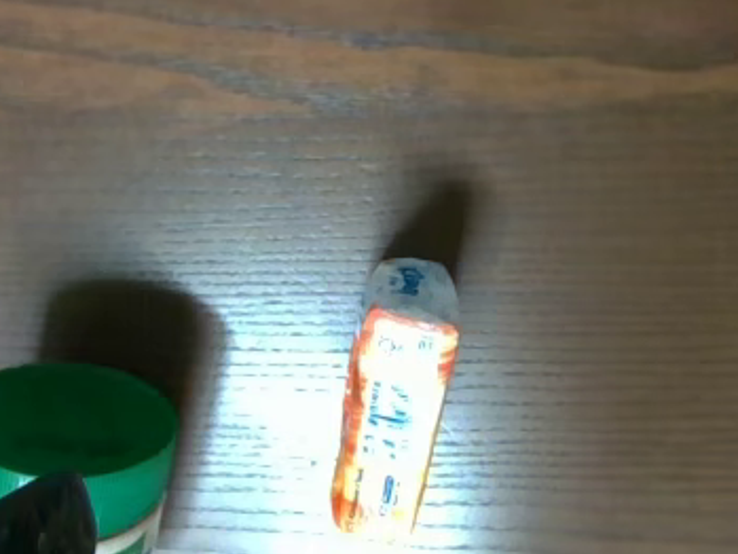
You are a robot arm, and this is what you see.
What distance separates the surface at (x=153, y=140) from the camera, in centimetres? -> 23.0 cm
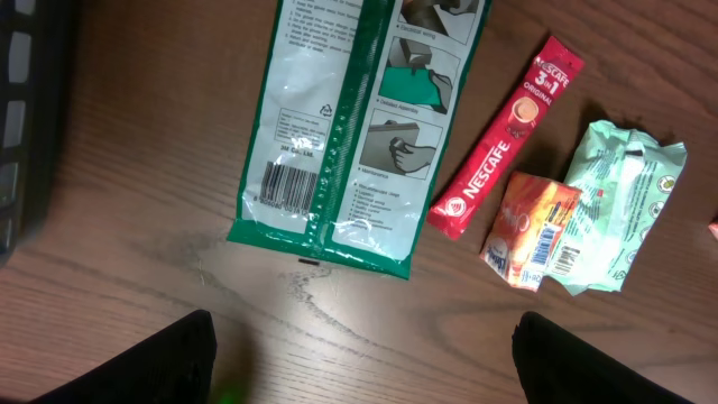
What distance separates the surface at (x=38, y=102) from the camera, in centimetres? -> 21.4 cm
